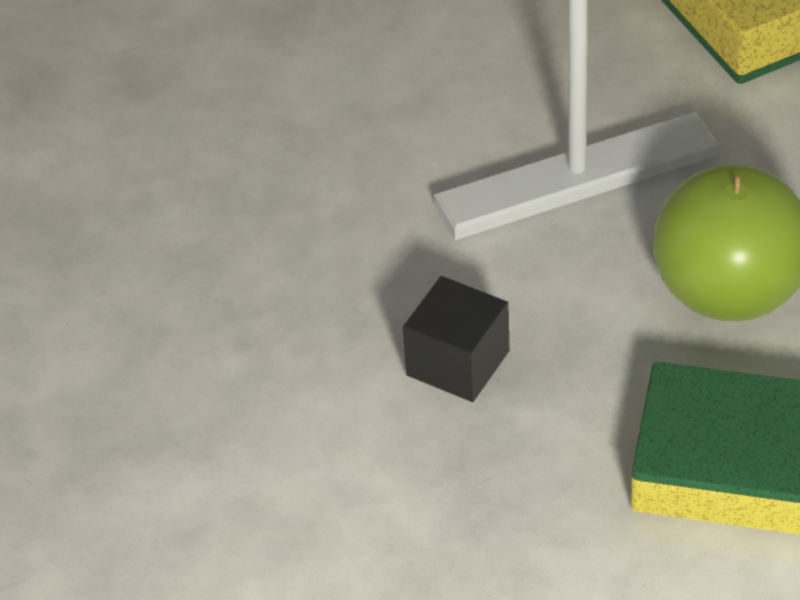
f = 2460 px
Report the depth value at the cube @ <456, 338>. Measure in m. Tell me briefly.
Estimated at 1.25 m.
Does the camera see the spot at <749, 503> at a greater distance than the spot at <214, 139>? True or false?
False
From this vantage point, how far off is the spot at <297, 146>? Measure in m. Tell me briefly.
Roughly 1.41 m.
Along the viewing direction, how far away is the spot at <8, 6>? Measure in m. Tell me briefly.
Somewhere near 1.50 m.
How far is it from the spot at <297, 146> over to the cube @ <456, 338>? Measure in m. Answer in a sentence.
The distance is about 0.21 m.
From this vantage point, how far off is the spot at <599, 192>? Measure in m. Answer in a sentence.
It's about 1.37 m away.
